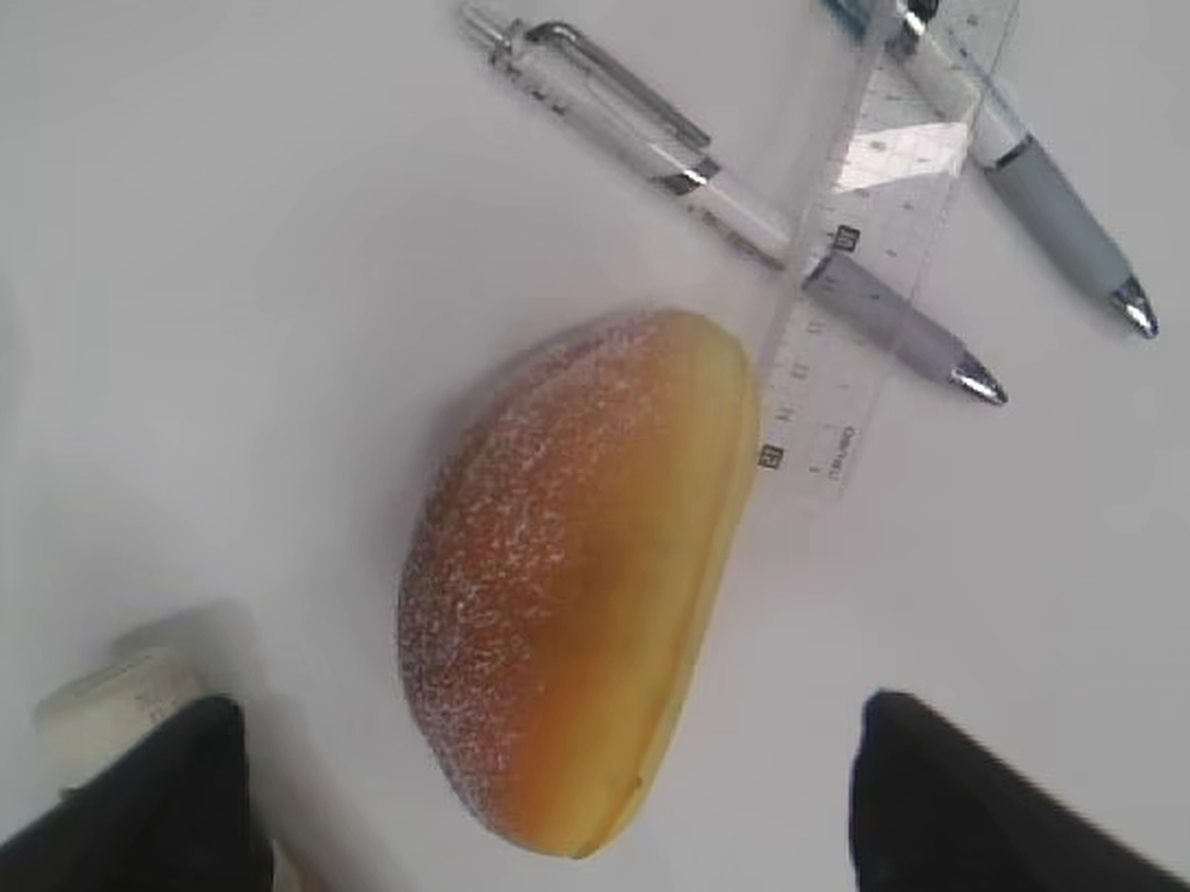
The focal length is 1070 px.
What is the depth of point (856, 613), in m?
0.261
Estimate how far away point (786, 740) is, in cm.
26.6
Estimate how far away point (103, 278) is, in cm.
23.9
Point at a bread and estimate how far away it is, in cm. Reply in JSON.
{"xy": [580, 514], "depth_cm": 19.6}
